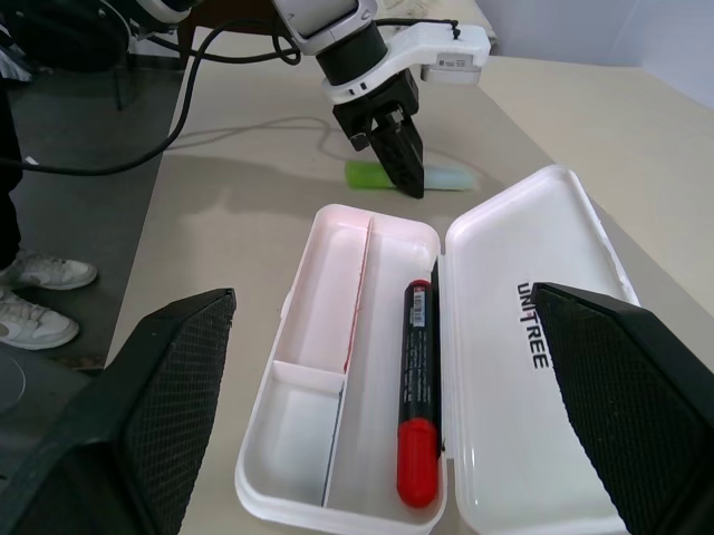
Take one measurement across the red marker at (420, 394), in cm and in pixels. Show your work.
True size: about 1.8 cm
Edges: (401, 394), (434, 394)
Size in pixels = 434 - 401 = 33 px
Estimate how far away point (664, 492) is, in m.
0.060
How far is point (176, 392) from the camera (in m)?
0.069
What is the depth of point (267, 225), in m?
0.338
